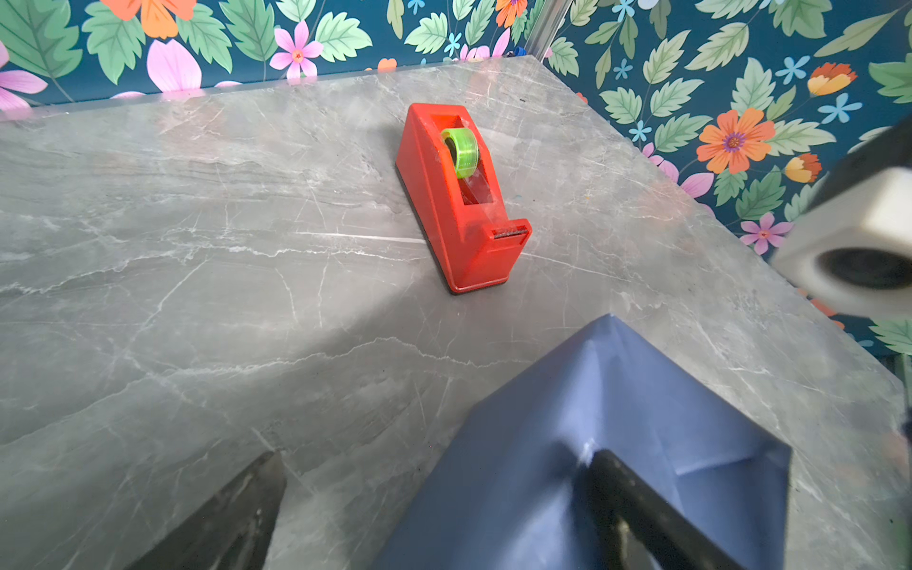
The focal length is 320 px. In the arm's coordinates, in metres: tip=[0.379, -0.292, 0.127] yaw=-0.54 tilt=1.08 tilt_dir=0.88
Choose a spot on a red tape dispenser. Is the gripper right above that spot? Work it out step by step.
Red tape dispenser: pixel (463, 197)
Spot straight below the gripper: (381, 496)
Error right in the picture ≈ 0.043 m
Error up in the picture ≈ 0.194 m
Picture right, in the arm's axes = (cos(yaw), sin(yaw)) = (cos(-0.54), sin(-0.54)) = (0.858, -0.514)
Picture up, in the arm's axes = (-sin(yaw), cos(yaw)) = (0.514, 0.858)
Move = error right × picture right + error up × picture up = 0.043 × (0.858, -0.514) + 0.194 × (0.514, 0.858) = (0.137, 0.144) m
Target = tip + move = (0.379, -0.292) + (0.137, 0.144) = (0.516, -0.148) m
Length of the move = √(0.137² + 0.144²) = 0.199 m
Lined up (within 0.02 m)? 0.199 ≥ 0.02, so no
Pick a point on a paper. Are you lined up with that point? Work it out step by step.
Paper: pixel (592, 395)
Spot straight below the gripper: (381, 496)
Error right in the picture ≈ 0.054 m
Error up in the picture ≈ 0.022 m
Picture right, in the arm's axes = (cos(yaw), sin(yaw)) = (cos(-0.54), sin(-0.54)) = (0.858, -0.514)
Picture up, in the arm's axes = (-sin(yaw), cos(yaw)) = (0.514, 0.858)
Move = error right × picture right + error up × picture up = 0.054 × (0.858, -0.514) + 0.022 × (0.514, 0.858) = (0.058, -0.009) m
Target = tip + move = (0.379, -0.292) + (0.058, -0.009) = (0.437, -0.301) m
Length of the move = √(0.058² + (-0.009)²) = 0.059 m
Lined up (within 0.02 m)? 0.059 ≥ 0.02, so no
